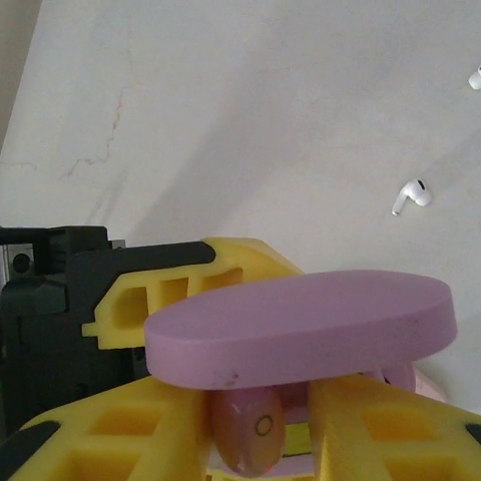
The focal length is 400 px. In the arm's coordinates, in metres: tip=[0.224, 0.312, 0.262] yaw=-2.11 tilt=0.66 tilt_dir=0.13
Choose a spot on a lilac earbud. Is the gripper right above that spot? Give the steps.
Lilac earbud: pixel (245, 436)
Going straight down, the gripper lands at: (260, 381)
Gap right in the picture ≈ 0.005 m (as if seen from straight overhead; perspective puts the point's pixel left of the landing spot)
Gap up in the picture ≈ -0.004 m
Picture right, in the arm's axes = (cos(yaw), sin(yaw)) = (cos(-2.11), sin(-2.11)) = (-0.513, -0.858)
Picture up, in the arm's axes = (-sin(yaw), cos(yaw)) = (0.858, -0.513)
Move = gap right × picture right + gap up × picture up = 0.005 × (-0.513, -0.858) + (-0.004) × (0.858, -0.513) = (-0.006, -0.002) m
Target = tip + move = (0.224, 0.312) + (-0.006, -0.002) = (0.218, 0.310) m
Length of the move = √((-0.006)² + (-0.002)²) = 0.006 m
Lined up (within 0.02 m)? 0.006 < 0.02, so yes
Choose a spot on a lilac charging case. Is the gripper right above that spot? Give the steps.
Lilac charging case: pixel (302, 326)
Going straight down, the gripper lands at: (260, 381)
Gap right in the picture ≈ 0.020 m
Gap up in the picture ≈ 0.019 m
Picture right, in the arm's axes = (cos(yaw), sin(yaw)) = (cos(-2.11), sin(-2.11)) = (-0.513, -0.858)
Picture up, in the arm's axes = (-sin(yaw), cos(yaw)) = (0.858, -0.513)
Move = gap right × picture right + gap up × picture up = 0.020 × (-0.513, -0.858) + 0.019 × (0.858, -0.513) = (0.006, -0.027) m
Target = tip + move = (0.224, 0.312) + (0.006, -0.027) = (0.230, 0.285) m
Length of the move = √(0.006² + (-0.027)²) = 0.028 m
Lined up (within 0.02 m)? 0.028 ≥ 0.02, so no
